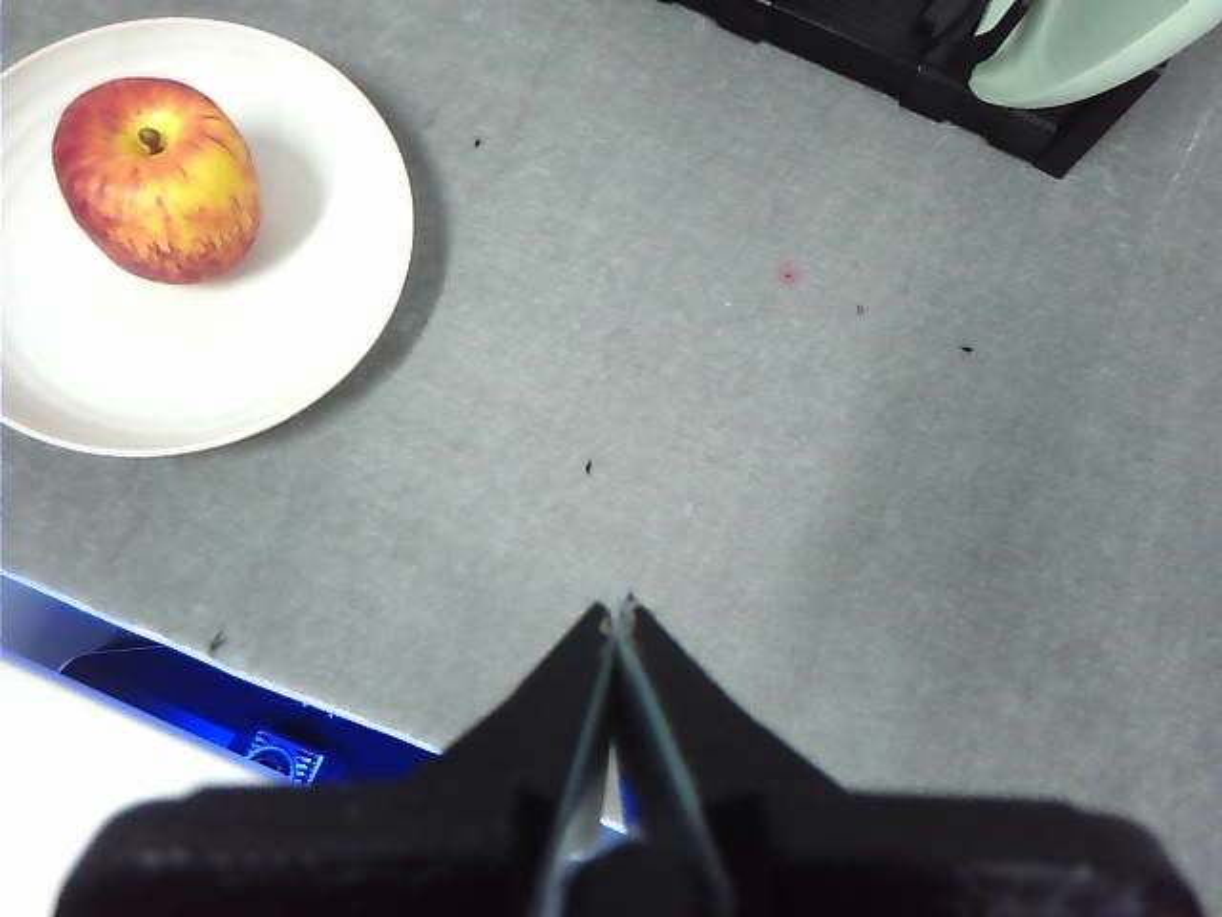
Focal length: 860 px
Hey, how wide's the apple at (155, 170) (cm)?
About 6.7 centimetres across.
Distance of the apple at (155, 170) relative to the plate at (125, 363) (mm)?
approx 87 millimetres
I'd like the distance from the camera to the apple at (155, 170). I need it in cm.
That's 31.4 centimetres.
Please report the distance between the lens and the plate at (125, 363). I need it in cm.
About 35.9 centimetres.
